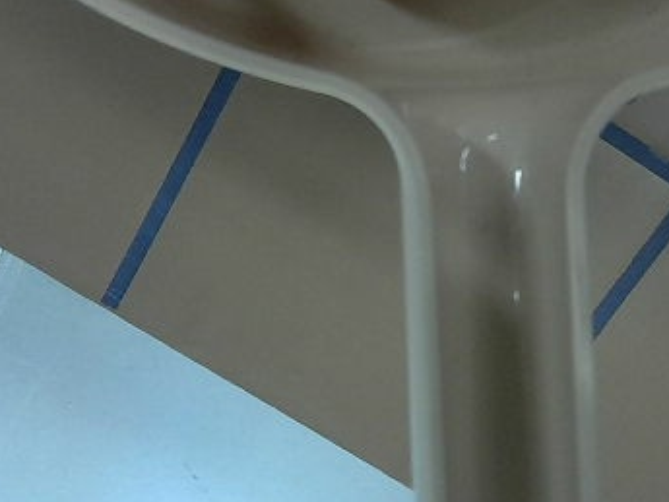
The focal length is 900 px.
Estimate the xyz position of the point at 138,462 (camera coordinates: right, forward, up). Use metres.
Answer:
(-0.299, 1.422, -0.326)

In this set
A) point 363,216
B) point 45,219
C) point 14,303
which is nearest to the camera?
point 363,216

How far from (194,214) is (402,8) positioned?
32.2cm

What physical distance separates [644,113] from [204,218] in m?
0.240

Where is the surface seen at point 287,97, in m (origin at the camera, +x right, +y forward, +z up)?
(-0.024, 0.473, 0.079)

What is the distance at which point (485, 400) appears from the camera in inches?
5.39

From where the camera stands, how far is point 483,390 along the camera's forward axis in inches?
5.39

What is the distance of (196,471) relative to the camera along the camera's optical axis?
4.624 feet

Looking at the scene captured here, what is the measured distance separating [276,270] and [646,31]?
13.51 inches

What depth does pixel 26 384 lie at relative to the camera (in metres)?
1.417

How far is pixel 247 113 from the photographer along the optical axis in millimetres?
479

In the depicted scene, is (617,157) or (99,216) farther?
(99,216)

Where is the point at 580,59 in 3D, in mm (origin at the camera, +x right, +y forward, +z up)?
(47, 168, 37)

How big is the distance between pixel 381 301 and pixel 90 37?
206 mm

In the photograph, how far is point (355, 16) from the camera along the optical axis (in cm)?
19.4

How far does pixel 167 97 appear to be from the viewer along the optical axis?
486 millimetres

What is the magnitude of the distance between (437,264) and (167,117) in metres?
0.372

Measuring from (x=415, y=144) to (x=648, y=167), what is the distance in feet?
1.134

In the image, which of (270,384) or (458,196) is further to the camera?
(270,384)

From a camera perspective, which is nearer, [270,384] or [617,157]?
[617,157]

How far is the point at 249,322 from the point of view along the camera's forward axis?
1.684 ft

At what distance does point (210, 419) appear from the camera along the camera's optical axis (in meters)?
1.375

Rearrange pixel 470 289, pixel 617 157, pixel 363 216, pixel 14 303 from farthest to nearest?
pixel 14 303
pixel 363 216
pixel 617 157
pixel 470 289
